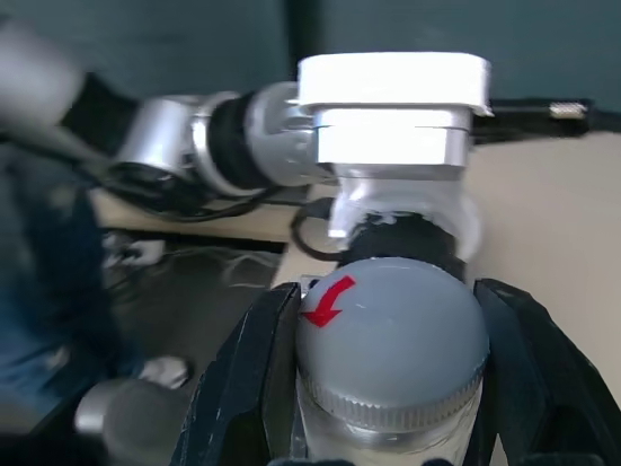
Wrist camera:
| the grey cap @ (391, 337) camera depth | 11 cm |
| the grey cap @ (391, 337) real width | 5 cm |
